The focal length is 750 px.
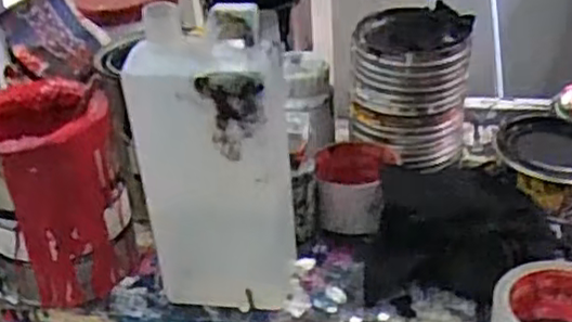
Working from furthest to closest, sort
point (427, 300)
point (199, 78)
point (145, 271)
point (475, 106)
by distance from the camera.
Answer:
point (475, 106) > point (145, 271) > point (427, 300) > point (199, 78)

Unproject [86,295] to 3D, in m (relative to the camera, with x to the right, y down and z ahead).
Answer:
(-0.154, 0.104, 0.578)

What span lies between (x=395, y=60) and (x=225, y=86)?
0.213 meters

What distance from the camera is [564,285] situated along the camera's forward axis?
1.734 feet

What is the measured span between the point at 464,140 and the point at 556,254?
0.648 ft

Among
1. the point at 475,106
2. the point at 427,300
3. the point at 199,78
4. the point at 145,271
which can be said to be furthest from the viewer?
the point at 475,106

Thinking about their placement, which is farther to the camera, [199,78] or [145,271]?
[145,271]

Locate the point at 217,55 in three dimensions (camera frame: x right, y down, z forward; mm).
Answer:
(-44, -67, 487)

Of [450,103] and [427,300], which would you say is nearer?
[427,300]

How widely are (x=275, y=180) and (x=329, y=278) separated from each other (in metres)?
0.119

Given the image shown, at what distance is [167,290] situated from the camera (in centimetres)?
57.9

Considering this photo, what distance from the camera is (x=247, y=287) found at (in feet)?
1.844

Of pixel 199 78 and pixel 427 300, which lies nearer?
pixel 199 78

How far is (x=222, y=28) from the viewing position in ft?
1.574

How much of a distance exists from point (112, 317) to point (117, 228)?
2.71 inches

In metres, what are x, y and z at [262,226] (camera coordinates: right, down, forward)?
(-0.016, 0.046, 0.529)

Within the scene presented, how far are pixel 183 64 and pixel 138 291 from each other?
7.99 inches

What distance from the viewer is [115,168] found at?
0.573 metres

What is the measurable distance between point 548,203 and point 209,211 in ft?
1.010

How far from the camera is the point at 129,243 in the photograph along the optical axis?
1.995 feet

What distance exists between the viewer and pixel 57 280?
0.567 meters

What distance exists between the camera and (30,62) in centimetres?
64.4

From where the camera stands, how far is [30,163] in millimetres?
520
